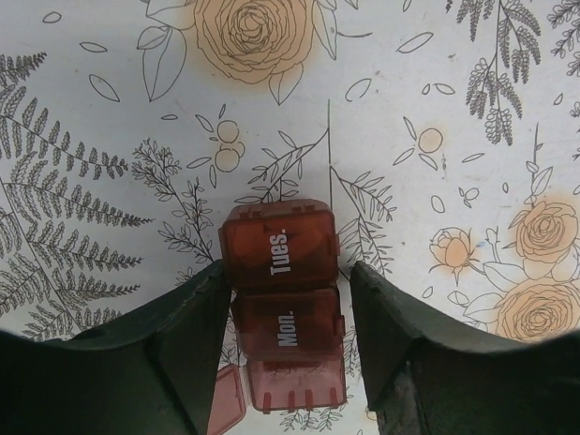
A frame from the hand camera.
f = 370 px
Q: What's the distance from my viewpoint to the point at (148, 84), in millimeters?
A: Approximately 131 millimeters.
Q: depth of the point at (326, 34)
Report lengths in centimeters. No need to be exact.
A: 13 centimeters or so.
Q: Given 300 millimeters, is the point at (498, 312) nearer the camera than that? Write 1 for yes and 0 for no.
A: 1
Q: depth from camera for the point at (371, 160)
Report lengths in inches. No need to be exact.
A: Somewhere near 6 inches.
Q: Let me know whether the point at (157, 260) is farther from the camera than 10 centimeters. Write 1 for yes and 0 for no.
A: 1
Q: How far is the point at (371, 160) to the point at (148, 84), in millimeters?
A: Best guess: 86 millimeters.
